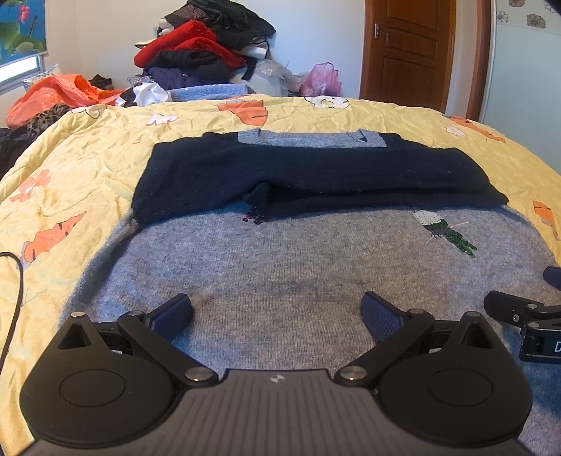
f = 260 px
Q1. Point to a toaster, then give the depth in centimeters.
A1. Not in view

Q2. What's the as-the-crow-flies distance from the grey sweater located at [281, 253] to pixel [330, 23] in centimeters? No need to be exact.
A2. 231 centimeters

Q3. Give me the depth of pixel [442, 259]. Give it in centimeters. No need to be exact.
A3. 17 centimeters

